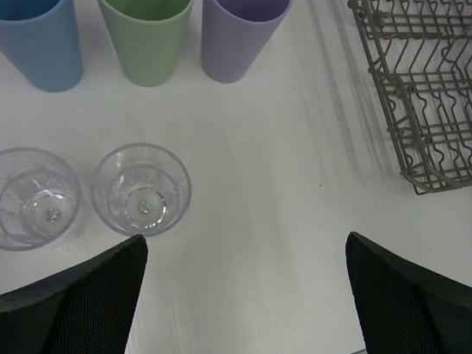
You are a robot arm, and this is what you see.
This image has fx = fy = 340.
So if the arm pushes the gripper 40 cm forward, do the fingertips end up past the upended lilac cup at <240, 21> or not? yes
Compared with the green cup at <160, 25>, which side is the upended lilac cup at <240, 21> on in the image, left or right? right
Horizontal position check: is the blue cup at <30, 24> right or left of the green cup at <160, 25> in the image? left
